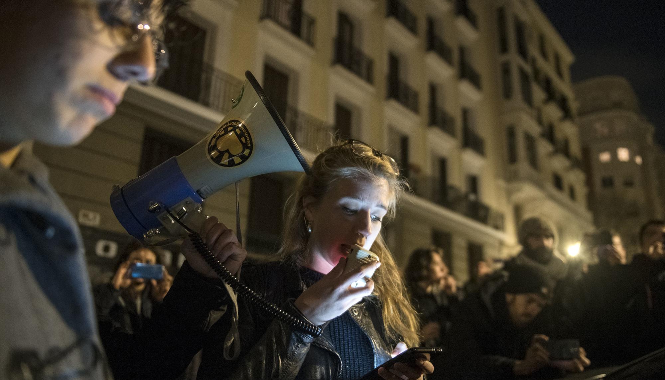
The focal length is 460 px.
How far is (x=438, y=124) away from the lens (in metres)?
15.4

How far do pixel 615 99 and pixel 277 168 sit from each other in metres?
44.0

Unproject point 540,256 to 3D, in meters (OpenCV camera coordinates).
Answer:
(1.89, 0.61, 4.21)

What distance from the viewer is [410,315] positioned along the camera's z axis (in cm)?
205

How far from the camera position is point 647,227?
376 centimetres

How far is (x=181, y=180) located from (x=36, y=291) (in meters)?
0.85

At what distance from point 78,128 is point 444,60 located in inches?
641

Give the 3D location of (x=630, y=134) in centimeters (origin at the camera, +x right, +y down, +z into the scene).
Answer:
(2416, -448, 3750)

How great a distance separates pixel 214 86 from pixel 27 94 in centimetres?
857

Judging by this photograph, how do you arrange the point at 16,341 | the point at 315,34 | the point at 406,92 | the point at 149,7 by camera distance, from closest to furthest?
the point at 16,341 < the point at 149,7 < the point at 315,34 < the point at 406,92

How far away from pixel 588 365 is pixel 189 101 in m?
7.04

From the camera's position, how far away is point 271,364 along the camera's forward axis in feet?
4.23

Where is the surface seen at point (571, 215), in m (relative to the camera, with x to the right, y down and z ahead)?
(10.85, 1.16, 21.02)

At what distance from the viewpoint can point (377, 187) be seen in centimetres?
177

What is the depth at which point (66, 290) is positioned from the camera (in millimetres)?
700

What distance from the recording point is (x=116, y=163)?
23.3 feet

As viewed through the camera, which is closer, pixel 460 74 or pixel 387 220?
pixel 387 220

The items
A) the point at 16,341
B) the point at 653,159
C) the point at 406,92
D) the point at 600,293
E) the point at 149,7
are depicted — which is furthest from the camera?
the point at 653,159

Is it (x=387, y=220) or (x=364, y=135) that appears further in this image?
(x=364, y=135)

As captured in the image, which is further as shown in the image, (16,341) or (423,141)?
(423,141)

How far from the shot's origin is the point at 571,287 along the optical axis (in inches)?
154

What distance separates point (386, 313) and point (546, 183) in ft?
61.3

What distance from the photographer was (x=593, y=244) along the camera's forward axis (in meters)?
4.45
